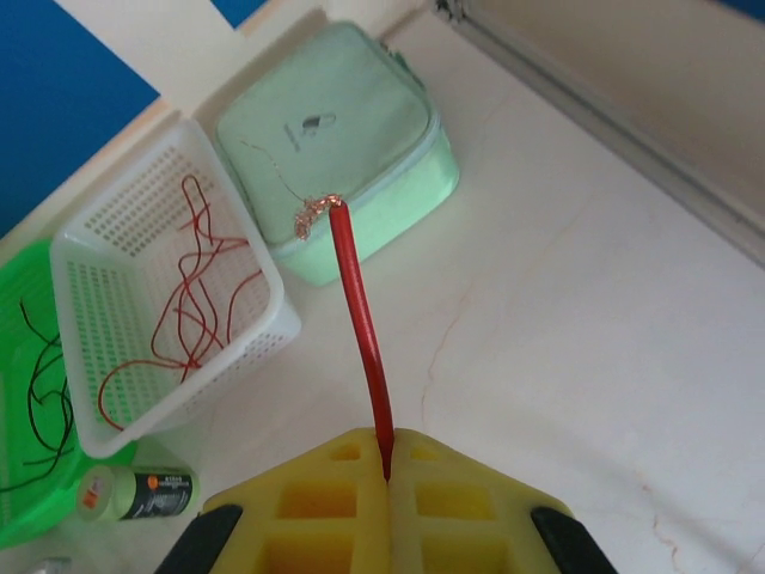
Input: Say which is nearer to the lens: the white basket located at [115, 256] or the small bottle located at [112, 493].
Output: The small bottle is in front.
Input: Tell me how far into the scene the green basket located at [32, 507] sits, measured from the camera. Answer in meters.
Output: Maybe 0.467 meters.
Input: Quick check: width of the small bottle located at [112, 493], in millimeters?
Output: Around 46 millimeters across.
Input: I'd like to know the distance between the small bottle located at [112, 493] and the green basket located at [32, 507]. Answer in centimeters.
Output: The distance is about 12.3 centimeters.
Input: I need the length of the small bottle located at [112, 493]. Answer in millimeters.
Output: Around 112 millimeters, longest side.
